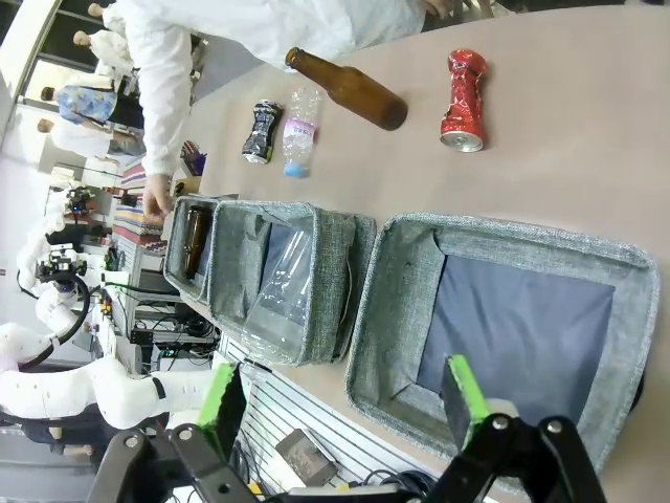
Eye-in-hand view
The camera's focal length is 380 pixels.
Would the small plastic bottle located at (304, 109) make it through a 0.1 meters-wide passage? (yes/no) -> yes
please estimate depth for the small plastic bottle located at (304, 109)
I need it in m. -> approx. 0.675 meters
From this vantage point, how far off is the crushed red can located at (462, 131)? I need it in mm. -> approx. 396 millimeters
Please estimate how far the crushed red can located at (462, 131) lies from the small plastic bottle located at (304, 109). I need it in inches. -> approx. 14.6 inches
